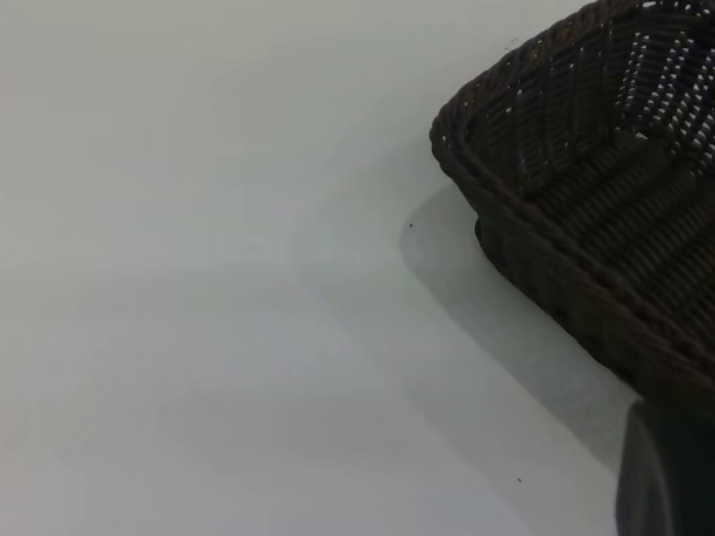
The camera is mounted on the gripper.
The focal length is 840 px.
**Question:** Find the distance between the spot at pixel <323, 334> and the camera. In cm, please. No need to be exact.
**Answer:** 46 centimeters

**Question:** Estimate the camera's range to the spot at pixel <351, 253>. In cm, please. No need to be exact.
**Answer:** 49 centimeters

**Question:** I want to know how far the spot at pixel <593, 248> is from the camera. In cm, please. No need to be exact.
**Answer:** 49 centimeters

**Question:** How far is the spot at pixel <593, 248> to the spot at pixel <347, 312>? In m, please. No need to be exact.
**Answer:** 0.15 meters

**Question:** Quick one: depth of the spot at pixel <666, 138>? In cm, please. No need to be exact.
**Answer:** 53 centimeters

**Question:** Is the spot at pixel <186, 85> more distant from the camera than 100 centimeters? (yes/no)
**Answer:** no

